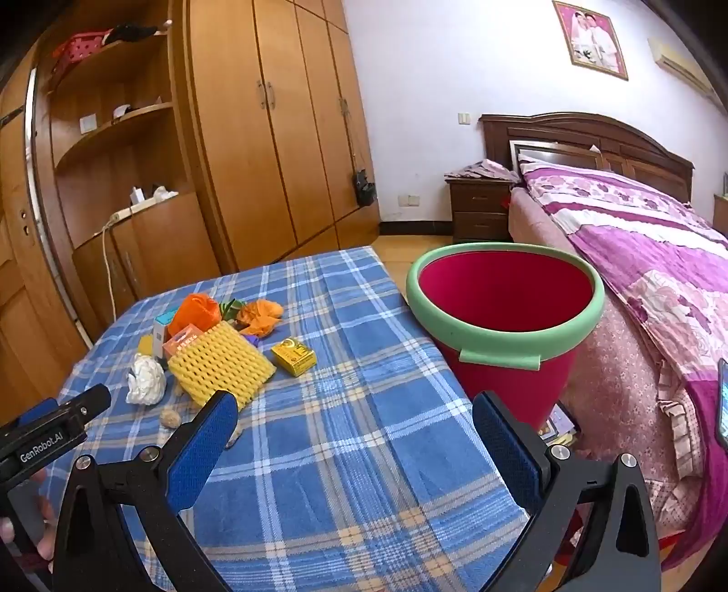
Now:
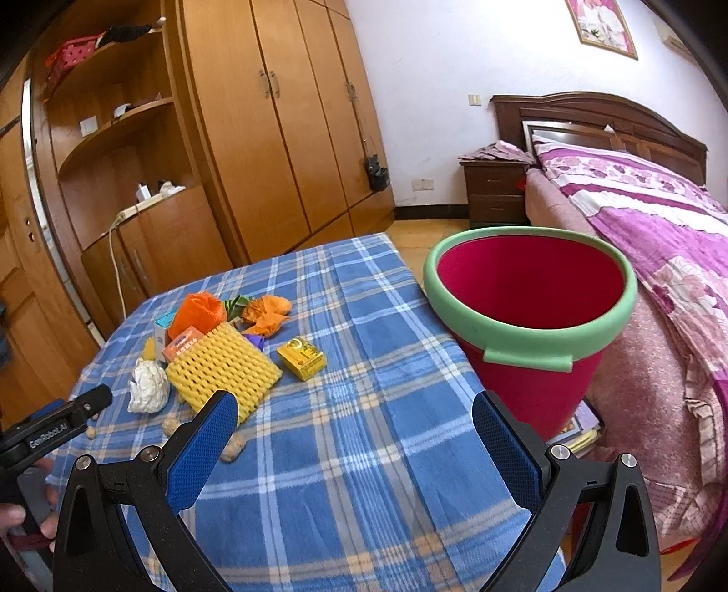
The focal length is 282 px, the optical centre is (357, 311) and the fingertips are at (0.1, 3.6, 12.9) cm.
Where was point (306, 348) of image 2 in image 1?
[298, 347]
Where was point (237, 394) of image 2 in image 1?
[235, 387]
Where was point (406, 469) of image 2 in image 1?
[391, 452]
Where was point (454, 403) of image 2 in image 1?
[432, 395]
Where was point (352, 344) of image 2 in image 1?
[340, 345]
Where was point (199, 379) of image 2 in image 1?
[200, 371]
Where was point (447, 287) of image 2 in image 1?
[427, 296]
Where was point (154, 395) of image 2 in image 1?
[152, 388]
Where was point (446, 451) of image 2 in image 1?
[426, 435]
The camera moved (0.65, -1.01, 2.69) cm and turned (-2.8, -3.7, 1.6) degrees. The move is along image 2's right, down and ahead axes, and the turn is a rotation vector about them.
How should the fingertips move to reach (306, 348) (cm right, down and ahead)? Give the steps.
Match in image 1: (298, 347)
Lens distortion: small
Corrected for the turn = (298, 347) rotated by (2.8, 3.7, -1.6) degrees = (318, 334)
Disparity in y = 334 - 348 = -14 px
Pixels from centre = 334 - 311 = 23 px
Depth = (focal length * move down - pixels from centre * move ahead) / disparity = (282 * (-1.01) - 23 * 2.69) / (-14) = (-284.82 - 61.87) / (-14) = -346.69 / (-14) = 24.8 cm
Right of the camera = (x - centre x) * depth / focal length = (306 - 357) * 24.8 / 282 = -4.5 cm
Down from the camera = (y - centre y) * depth / focal length = (348 - 311) * 24.8 / 282 = 3.3 cm
Offset = (right, down, depth) - fingertips = (-4.5, 3.3, 24.8) - (0.1, 3.6, 12.9) = (-4.6, -0.3, 11.9) cm
If I closed now, would that point be between the fingertips? no
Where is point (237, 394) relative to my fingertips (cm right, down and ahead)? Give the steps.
Match in image 1: (235, 387)
Lens distortion: noticeable, but triangulation still works here
Corrected for the turn = (235, 387) rotated by (2.8, 3.7, -1.6) degrees = (259, 374)
Disparity in x = 259 - 237 = 22 px
Pixels from centre = 259 - 357 = -98 px
Depth = (focal length * move right - pixels from centre * move ahead) / disparity = (282 * 0.65 - (-98) * 2.69) / 22 = (183.3 - (-263.62)) / 22 = 446.92 / 22 = 20.3 cm
Right of the camera ≈ -9.6 cm
Down from the camera ≈ 6.6 cm
Offset = (right, down, depth) - fingertips = (-9.6, 6.6, 20.3) - (0.1, 3.6, 12.9) = (-9.7, 3.0, 7.4) cm
If I closed now, would that point be between the fingertips? no
